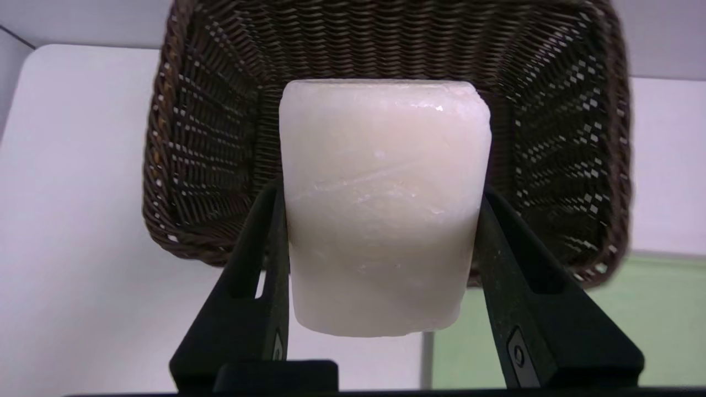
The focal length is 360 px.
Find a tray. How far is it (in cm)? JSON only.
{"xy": [635, 314], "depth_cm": 28.7}
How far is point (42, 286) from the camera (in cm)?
32.1
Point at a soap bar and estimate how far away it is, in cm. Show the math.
Position in the image: (383, 203)
Edges: (285, 208), (480, 208)
Apparent span = 480 - 285 = 195 px
Actual span ~ 6.3 cm
Depth = focal length * actual span / apparent span = 360 * 6.3 / 195 = 11.6 cm
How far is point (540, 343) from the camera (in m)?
0.074
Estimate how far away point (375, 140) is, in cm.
10.5
